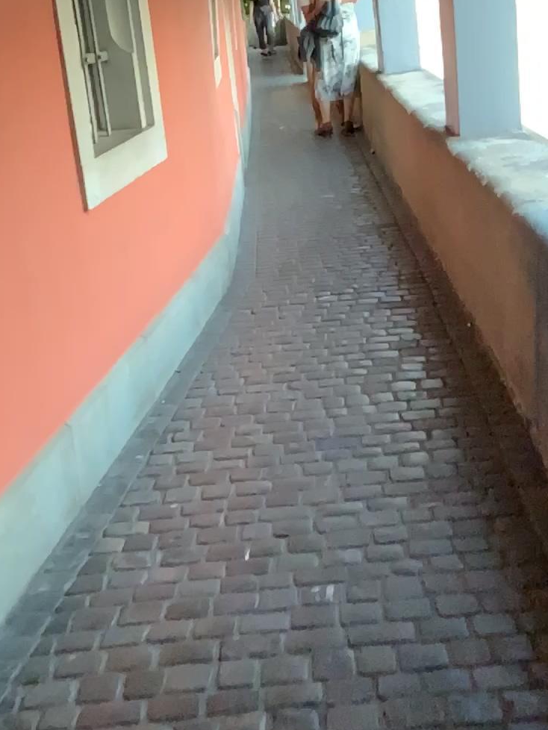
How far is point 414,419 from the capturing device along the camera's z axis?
3.67 metres

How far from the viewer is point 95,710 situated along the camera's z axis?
92.6 inches

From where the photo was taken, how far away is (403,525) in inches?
118

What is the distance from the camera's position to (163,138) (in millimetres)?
4392

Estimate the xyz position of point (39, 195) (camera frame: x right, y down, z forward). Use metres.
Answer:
(-0.62, -0.45, 3.14)

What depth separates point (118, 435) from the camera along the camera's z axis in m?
3.72

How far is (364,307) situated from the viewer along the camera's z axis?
485 cm

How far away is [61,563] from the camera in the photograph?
2.99 m

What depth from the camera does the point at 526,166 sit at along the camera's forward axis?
13.6 feet

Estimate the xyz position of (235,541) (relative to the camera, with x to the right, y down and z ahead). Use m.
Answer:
(-0.10, 0.45, 3.01)

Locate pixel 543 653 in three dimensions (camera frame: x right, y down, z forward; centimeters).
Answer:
(54, 58, 236)

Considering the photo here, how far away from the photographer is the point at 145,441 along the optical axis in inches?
147
